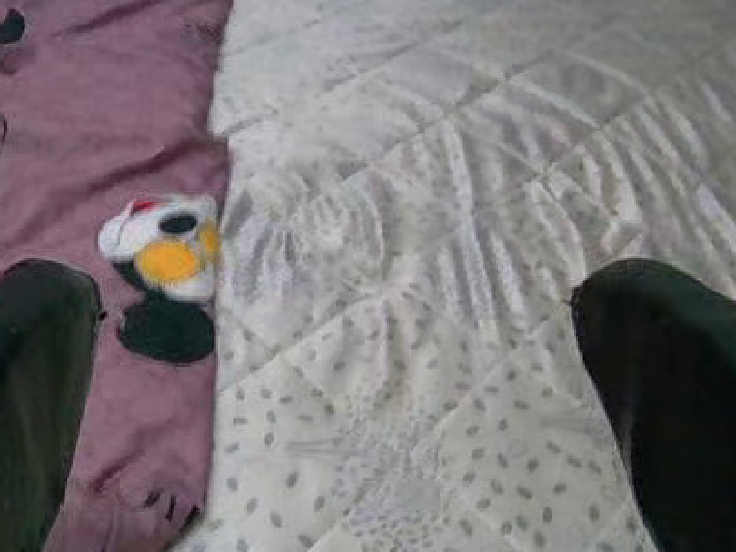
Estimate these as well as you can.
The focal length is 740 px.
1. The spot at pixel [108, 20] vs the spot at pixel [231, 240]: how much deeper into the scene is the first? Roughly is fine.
The spot at pixel [108, 20] is 0.13 m farther back.
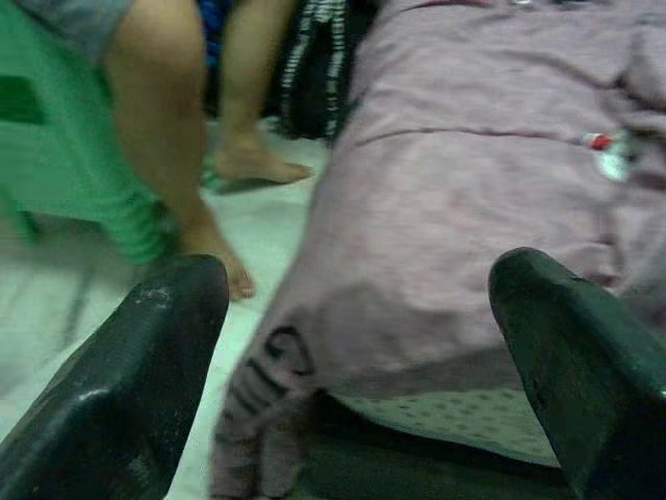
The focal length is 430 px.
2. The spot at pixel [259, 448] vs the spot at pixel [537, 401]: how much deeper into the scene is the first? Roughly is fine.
The spot at pixel [259, 448] is 0.32 m farther back.
